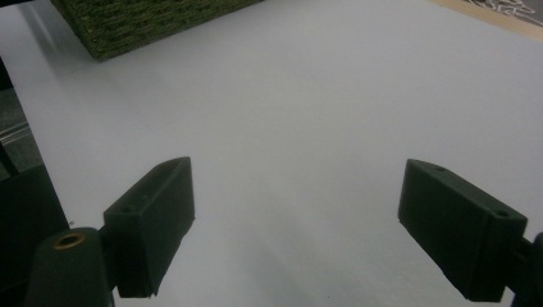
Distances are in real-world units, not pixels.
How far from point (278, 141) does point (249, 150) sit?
0.026m

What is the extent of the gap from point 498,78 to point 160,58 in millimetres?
361

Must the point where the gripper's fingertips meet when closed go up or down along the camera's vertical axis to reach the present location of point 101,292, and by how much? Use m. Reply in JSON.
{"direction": "down", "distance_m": 0.018}

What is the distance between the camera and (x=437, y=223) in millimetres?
81

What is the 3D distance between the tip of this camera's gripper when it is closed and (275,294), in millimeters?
93

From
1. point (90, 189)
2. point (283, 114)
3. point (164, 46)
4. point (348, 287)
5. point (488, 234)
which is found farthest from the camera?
point (164, 46)

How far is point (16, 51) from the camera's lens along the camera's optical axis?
1.066 feet

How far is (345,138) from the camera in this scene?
23.7 cm

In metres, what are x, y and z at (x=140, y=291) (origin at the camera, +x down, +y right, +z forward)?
(0.034, -0.032, 0.068)

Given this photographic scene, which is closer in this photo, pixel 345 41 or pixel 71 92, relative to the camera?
pixel 71 92

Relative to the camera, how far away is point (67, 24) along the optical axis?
362 millimetres

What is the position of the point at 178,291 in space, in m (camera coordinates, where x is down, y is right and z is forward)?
(0.082, -0.055, 0.166)

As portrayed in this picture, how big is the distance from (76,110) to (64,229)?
0.124 meters

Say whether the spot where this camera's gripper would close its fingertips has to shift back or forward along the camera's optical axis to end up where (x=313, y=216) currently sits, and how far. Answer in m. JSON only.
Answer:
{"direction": "forward", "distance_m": 0.081}

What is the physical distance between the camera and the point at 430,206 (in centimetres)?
8.3

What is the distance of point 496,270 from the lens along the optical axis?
0.067 metres

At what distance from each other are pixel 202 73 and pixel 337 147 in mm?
164

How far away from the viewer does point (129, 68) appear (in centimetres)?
30.3

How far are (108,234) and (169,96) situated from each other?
23.0 centimetres

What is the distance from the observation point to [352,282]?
16.7cm

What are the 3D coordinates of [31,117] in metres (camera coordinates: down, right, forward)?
(-0.034, -0.225, 0.259)

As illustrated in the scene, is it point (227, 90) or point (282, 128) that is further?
point (227, 90)

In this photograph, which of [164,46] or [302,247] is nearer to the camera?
[302,247]

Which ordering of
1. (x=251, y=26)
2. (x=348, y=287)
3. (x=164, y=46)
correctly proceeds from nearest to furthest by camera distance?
1. (x=348, y=287)
2. (x=164, y=46)
3. (x=251, y=26)

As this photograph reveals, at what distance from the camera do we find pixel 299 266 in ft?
0.570

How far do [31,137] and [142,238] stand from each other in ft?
0.892

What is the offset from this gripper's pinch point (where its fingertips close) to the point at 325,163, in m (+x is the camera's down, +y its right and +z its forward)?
(0.001, 0.035, 0.110)
